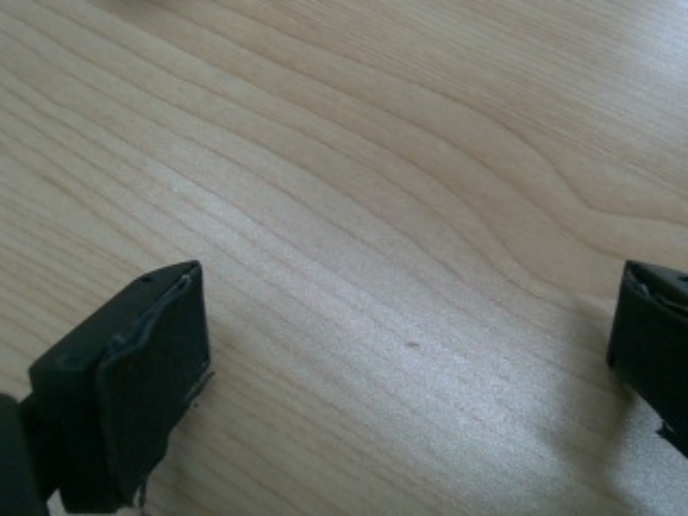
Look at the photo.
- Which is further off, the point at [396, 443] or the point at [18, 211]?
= point at [18, 211]
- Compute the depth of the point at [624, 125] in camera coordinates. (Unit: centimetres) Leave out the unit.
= 12.5
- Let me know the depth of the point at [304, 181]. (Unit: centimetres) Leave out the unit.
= 12.2
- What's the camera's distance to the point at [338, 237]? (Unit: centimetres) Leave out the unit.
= 11.4
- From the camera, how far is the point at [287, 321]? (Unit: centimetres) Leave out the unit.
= 10.6
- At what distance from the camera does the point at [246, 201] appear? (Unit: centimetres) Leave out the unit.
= 12.0
